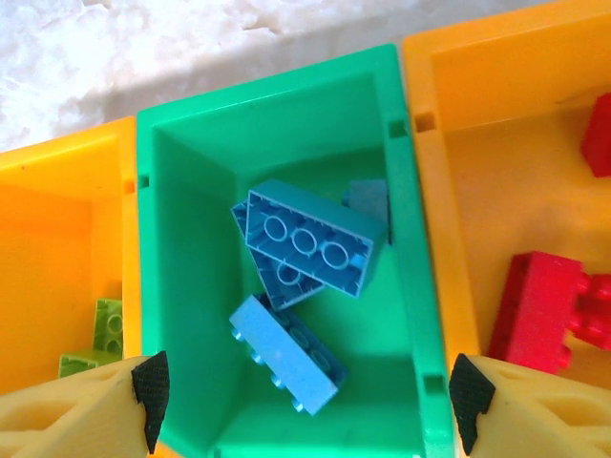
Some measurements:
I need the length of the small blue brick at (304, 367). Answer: about 6.3 centimeters
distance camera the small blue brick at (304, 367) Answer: about 18.0 centimeters
